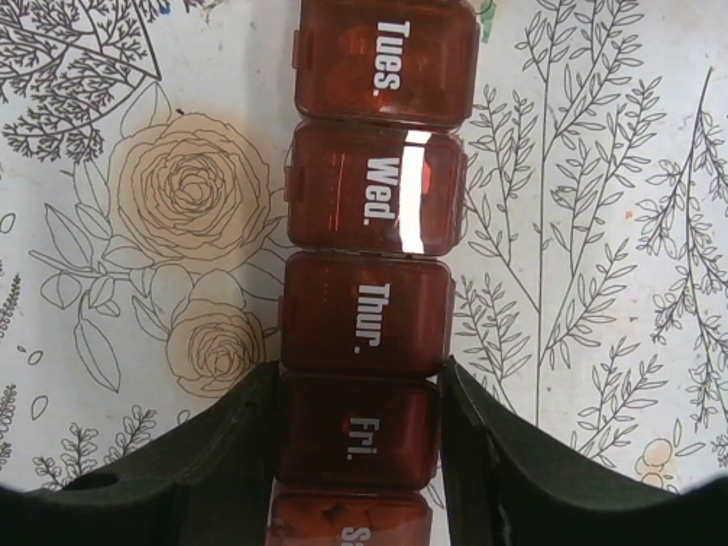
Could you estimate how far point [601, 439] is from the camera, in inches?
about 6.5 in
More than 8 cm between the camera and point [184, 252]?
yes
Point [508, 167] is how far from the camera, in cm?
about 15.4 cm
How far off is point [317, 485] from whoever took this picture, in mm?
about 134 mm
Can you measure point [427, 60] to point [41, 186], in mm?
about 98 mm
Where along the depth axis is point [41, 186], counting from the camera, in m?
about 0.141 m
